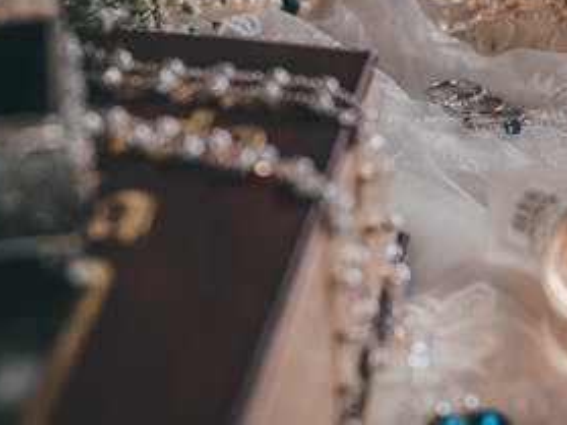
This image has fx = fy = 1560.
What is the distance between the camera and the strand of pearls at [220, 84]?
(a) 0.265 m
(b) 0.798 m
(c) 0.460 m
(c)

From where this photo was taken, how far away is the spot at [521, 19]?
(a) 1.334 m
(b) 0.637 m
(b)

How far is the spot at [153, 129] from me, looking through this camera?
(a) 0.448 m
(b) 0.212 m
(a)

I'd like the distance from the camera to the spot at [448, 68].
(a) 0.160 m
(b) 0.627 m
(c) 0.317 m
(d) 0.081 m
(b)

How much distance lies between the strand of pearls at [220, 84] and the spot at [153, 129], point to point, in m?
0.025 m

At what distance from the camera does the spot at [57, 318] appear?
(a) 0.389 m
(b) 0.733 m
(a)

